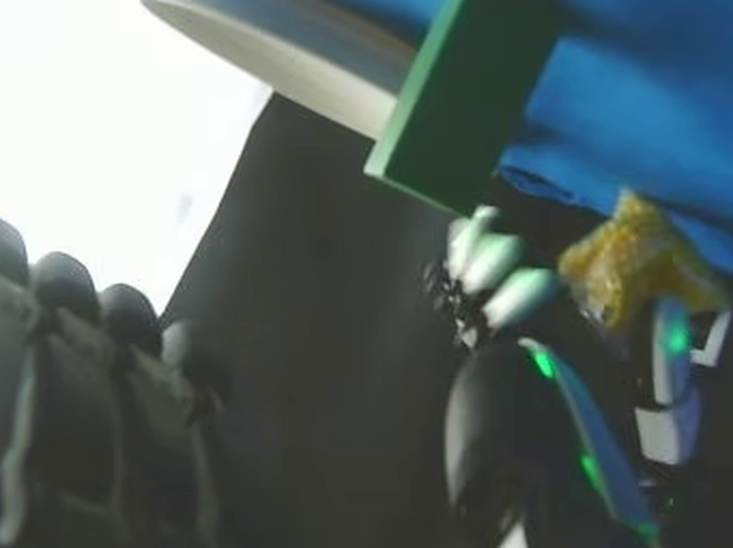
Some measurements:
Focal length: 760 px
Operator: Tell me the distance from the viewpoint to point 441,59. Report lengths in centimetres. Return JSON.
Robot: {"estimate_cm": 17.6}
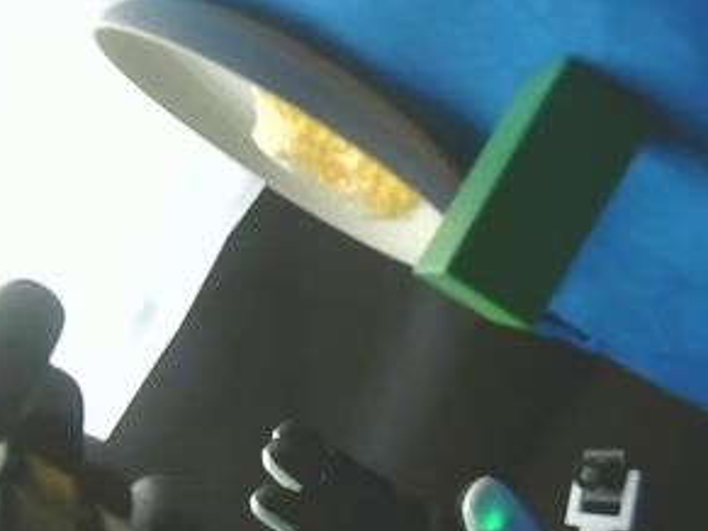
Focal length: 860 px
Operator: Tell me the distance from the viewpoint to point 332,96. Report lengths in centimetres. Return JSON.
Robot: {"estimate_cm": 27.0}
